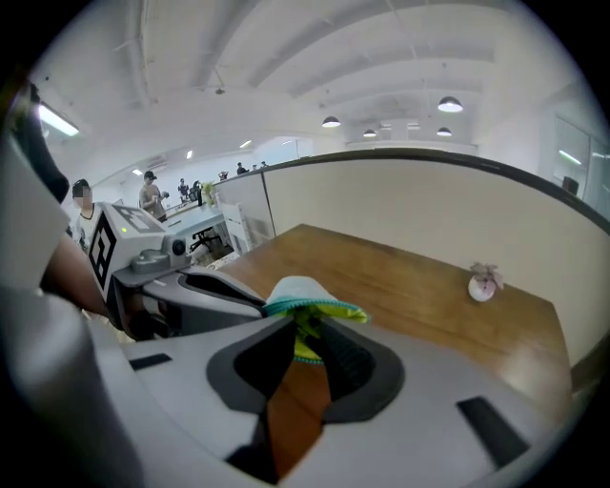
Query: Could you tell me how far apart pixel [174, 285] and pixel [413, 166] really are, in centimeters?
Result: 47.7
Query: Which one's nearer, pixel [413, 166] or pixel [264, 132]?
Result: pixel [413, 166]
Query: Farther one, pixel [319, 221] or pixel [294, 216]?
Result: pixel [294, 216]
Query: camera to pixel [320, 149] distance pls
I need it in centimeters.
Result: 445.3
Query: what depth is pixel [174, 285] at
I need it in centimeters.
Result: 9.2
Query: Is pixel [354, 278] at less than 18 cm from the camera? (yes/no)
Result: no
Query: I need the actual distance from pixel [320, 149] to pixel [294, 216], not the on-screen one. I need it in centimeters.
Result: 491.8
